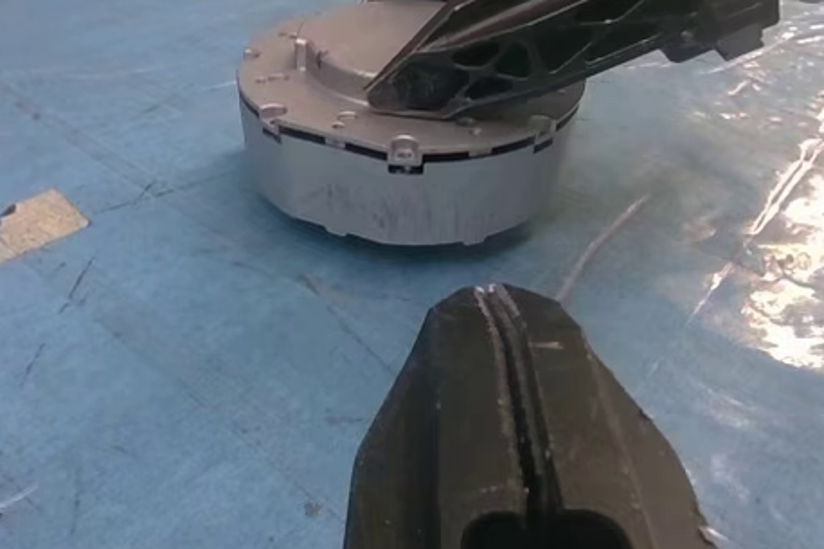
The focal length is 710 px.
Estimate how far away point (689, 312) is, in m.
0.174
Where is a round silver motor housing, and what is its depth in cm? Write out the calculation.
Pixel: (402, 180)
Edges: (243, 122), (569, 122)
Apparent span = 569 - 243 = 326 px
Physical span ~ 7.9 cm
Depth = focal length * physical span / apparent span = 710 * 7.9 / 326 = 17.2 cm
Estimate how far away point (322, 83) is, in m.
0.177
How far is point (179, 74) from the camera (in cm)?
26.5
